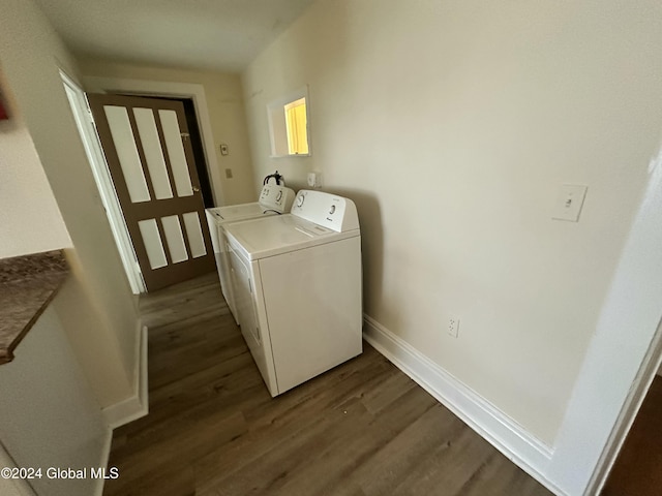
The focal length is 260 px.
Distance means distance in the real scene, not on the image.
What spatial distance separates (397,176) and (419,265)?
0.50 metres

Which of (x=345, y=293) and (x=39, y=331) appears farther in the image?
(x=345, y=293)

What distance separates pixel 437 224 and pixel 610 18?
0.80 metres

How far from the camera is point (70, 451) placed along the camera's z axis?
983 millimetres

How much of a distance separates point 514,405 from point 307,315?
3.39ft

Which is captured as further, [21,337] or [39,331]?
[39,331]

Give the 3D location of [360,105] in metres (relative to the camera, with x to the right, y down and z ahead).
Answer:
(0.17, -0.83, 1.54)

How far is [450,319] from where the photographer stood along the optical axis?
52.4 inches

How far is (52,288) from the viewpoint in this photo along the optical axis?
1.02 metres

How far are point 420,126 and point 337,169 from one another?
2.40ft

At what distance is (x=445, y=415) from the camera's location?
1.38 metres

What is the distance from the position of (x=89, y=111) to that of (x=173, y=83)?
795 mm

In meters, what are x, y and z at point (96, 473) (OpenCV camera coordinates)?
(-1.02, 0.98, 1.14)

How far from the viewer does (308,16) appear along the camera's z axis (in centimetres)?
174

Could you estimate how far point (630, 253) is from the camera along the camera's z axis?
2.44 feet

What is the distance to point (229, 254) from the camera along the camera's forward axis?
1.76 m

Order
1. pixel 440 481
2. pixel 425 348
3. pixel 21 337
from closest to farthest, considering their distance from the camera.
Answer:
pixel 21 337 < pixel 440 481 < pixel 425 348

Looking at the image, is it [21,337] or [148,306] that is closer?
[21,337]

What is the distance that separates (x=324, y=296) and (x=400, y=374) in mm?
708

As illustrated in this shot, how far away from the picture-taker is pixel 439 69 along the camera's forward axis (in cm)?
111

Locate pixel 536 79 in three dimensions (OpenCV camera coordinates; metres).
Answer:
(0.66, -0.54, 0.85)

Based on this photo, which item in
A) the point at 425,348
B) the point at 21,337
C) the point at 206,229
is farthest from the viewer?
the point at 206,229

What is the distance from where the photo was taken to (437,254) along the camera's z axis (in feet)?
4.33
